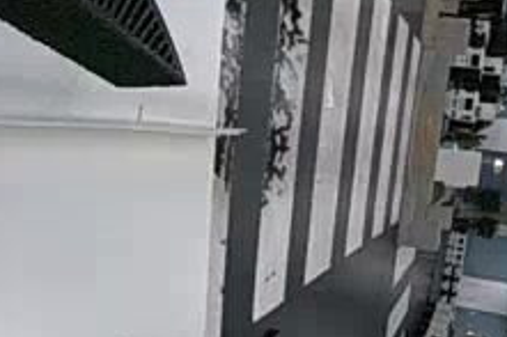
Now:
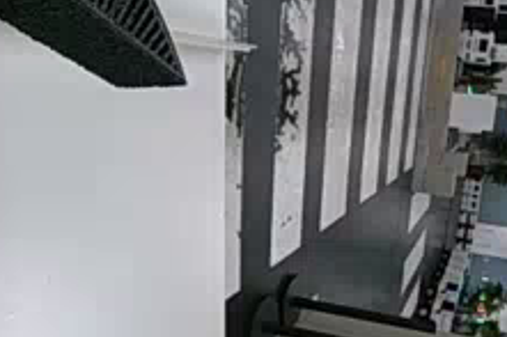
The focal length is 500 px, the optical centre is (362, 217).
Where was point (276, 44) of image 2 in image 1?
[267, 102]
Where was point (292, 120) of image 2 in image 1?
[280, 175]
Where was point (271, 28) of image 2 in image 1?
[263, 83]
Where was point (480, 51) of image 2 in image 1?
[466, 109]
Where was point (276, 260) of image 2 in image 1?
[258, 315]
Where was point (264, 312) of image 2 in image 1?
out of view
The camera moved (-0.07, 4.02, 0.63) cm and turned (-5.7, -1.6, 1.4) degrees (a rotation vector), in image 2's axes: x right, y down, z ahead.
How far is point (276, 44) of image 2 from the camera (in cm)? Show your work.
Match in image 1: (267, 102)
Lens distortion: small
With the camera's turn undone = (267, 102) rotated by (5.7, 1.6, -1.4) degrees = (275, 51)
Shift in y = 51 - 44 = 7 px, too small to triangulate
Depth ~ 234.4 cm
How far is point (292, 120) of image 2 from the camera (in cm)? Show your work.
Match in image 1: (280, 175)
Lens distortion: small
With the camera's turn undone = (280, 175) rotated by (5.7, 1.6, -1.4) degrees = (292, 126)
Shift in y = 126 - 120 = 6 px, too small to triangulate
Depth ~ 264.8 cm
